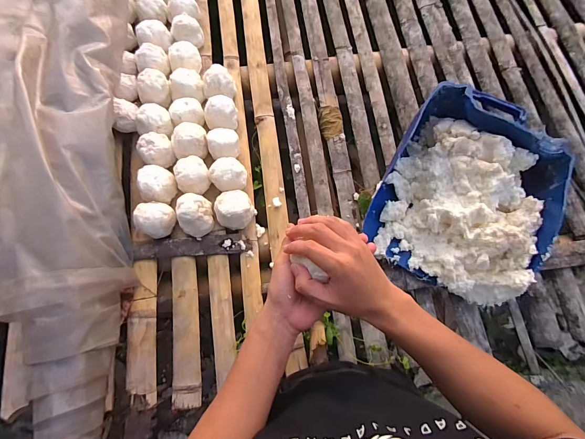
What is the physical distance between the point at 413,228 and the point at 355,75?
0.398 meters

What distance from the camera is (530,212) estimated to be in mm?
565

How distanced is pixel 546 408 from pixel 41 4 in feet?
3.558

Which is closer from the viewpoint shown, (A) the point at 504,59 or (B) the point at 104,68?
(B) the point at 104,68

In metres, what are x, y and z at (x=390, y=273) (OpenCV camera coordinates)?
(0.188, 0.105, 0.623)

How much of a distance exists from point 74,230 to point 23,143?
17.2 cm

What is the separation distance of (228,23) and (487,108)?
64.0cm

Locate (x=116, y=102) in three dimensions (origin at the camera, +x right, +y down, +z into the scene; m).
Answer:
(-0.357, -0.237, 0.657)

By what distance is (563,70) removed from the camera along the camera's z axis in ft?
2.480

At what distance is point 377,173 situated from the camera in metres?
0.699

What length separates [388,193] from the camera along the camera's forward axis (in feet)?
2.095

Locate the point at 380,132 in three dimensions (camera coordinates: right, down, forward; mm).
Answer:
(199, -196, 728)

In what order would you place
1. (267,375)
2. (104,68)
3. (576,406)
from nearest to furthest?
1. (267,375)
2. (104,68)
3. (576,406)

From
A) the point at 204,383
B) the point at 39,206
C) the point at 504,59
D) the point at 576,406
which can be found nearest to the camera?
the point at 39,206

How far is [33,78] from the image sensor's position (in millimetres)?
607

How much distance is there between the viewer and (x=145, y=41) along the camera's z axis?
73.3cm

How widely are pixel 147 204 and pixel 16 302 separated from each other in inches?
9.42

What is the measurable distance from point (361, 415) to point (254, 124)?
0.593 m

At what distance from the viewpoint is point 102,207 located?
57.4 cm

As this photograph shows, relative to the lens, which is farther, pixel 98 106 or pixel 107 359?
pixel 98 106

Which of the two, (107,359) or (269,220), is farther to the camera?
(269,220)

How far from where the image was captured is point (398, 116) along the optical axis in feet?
2.461

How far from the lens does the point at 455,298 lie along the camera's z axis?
0.619 meters
